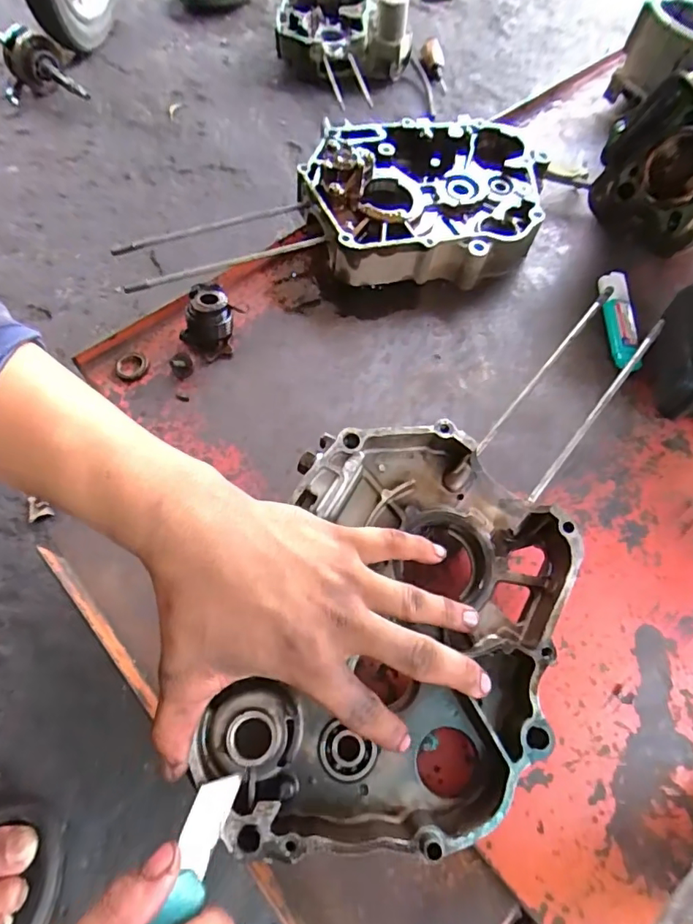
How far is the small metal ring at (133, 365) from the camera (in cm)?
42.5
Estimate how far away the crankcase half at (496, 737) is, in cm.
28.8
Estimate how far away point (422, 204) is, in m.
0.459
